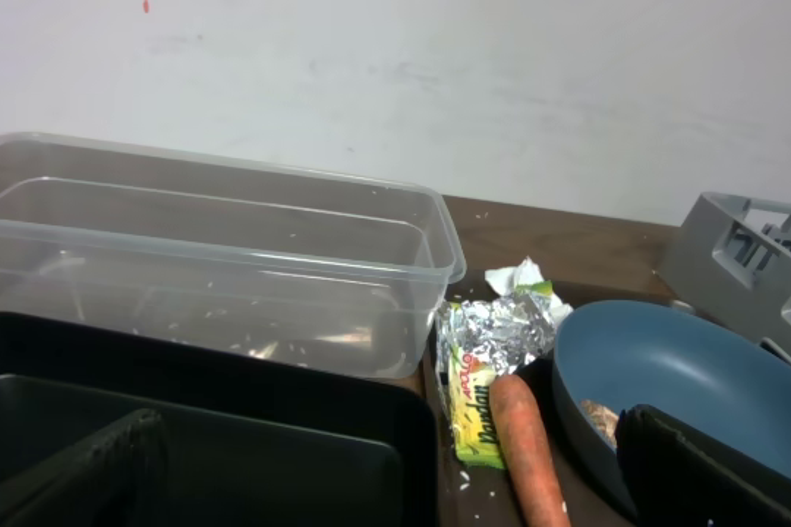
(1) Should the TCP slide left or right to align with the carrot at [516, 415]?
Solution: right
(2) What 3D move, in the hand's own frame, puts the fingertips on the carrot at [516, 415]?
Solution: right: 75 mm, down: 139 mm and forward: 151 mm
